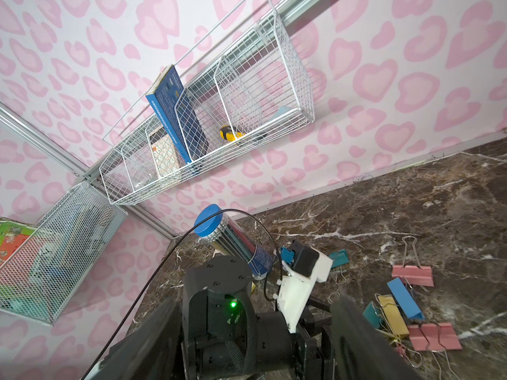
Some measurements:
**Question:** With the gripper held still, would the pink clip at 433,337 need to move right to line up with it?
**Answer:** No

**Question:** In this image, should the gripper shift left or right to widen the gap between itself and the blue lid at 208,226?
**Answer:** Right

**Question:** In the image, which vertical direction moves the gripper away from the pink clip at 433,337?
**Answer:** Up

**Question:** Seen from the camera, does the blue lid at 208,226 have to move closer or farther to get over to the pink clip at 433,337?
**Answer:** Closer

